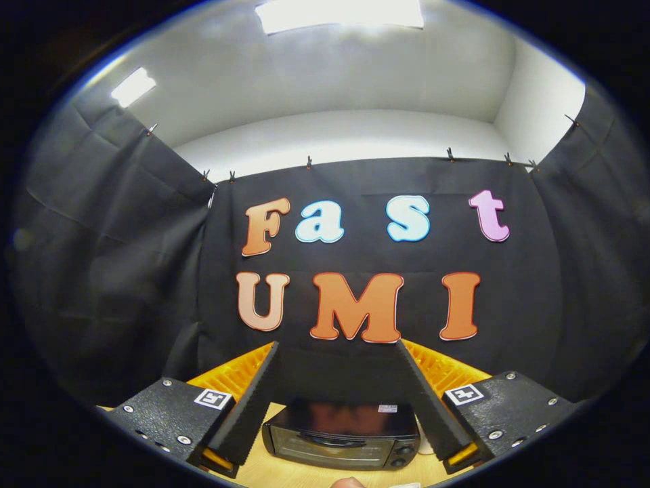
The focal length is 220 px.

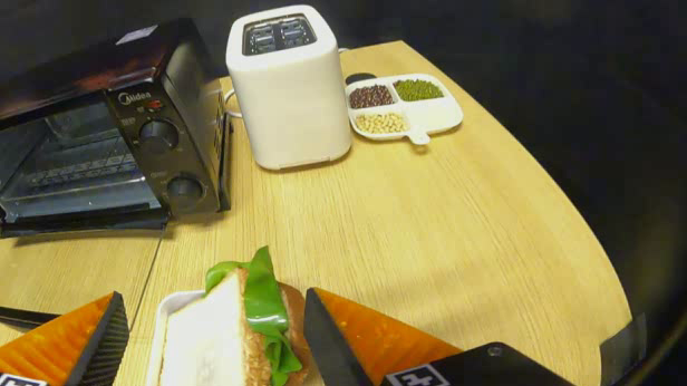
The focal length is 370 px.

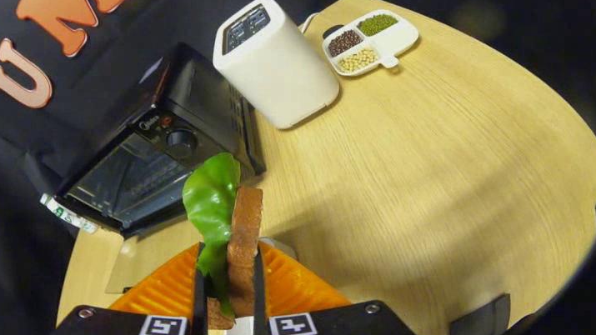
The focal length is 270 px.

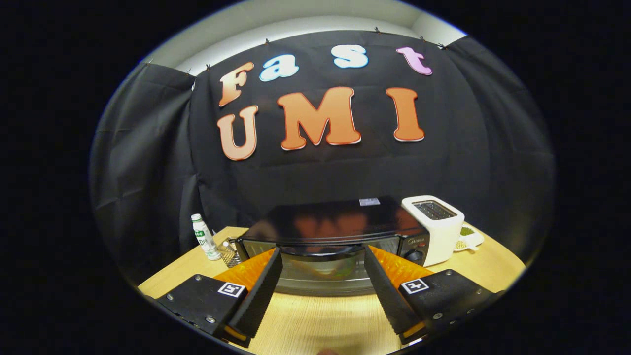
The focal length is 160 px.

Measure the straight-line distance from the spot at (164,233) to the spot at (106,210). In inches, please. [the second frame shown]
about 2.9 in

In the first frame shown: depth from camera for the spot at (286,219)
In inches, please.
about 40.2 in

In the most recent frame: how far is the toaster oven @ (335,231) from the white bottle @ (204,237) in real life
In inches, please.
about 15.9 in

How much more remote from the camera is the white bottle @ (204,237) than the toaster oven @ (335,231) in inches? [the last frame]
about 5.2 in

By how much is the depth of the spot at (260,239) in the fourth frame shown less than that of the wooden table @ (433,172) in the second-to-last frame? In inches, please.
1.5 in

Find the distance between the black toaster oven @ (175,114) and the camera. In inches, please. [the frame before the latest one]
about 10.2 in

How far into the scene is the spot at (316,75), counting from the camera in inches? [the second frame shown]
about 13.4 in

